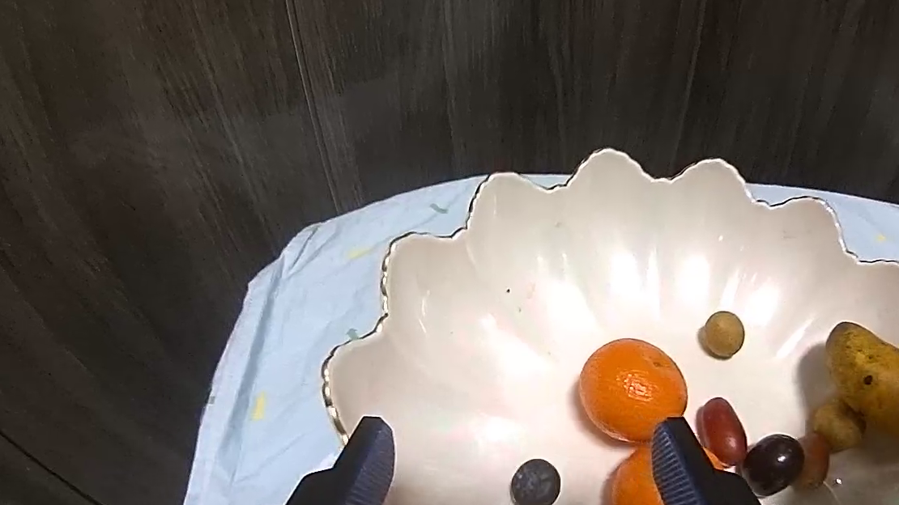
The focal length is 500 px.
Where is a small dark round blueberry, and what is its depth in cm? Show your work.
Position in the image: (534, 485)
Endpoints: (510, 486), (560, 486)
Apparent span = 560 - 510 = 50 px
Real span ≈ 2.1 cm
Distance from the camera = focal length × real span / apparent span = 500 × 2.1 / 50 = 21.0 cm
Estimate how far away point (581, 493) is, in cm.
19.9
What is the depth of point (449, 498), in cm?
18.3
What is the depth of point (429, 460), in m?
0.186
